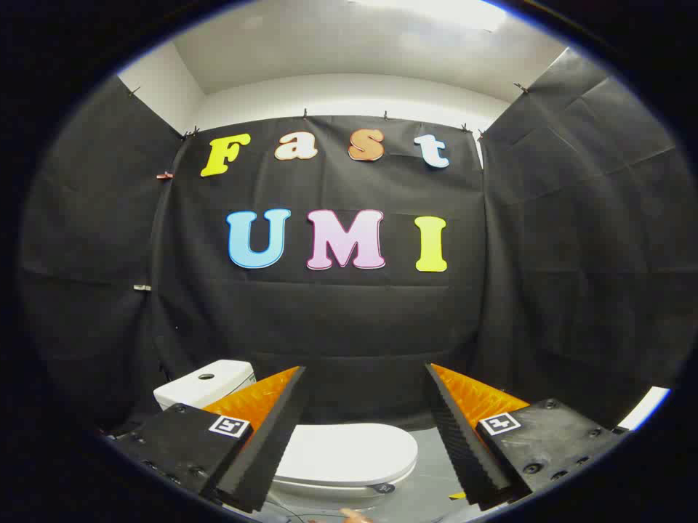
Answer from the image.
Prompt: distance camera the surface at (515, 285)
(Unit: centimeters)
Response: About 93.3 cm

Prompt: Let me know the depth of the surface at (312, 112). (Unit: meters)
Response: About 1.393 m

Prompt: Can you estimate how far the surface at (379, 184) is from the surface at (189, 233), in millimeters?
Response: About 1025 mm

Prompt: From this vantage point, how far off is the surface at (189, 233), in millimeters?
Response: About 999 mm

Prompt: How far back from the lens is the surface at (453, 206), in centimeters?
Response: About 118.8 cm

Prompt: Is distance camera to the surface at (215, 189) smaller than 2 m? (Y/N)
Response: Y

